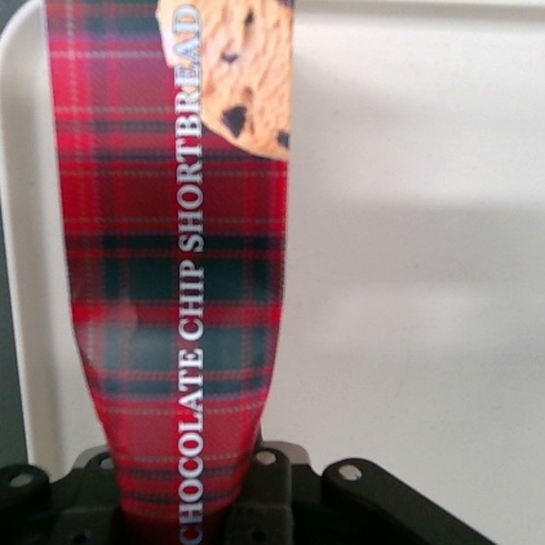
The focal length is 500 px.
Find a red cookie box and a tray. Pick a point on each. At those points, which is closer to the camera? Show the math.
Red cookie box: at (171, 260), depth ≈ 9.3 cm
Tray: at (461, 260), depth ≈ 18.7 cm
Compare the depths: 9.3 < 18.7
Closer to the camera: red cookie box
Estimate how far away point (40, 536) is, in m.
0.102
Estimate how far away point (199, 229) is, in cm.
9.2
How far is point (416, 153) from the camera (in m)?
0.176
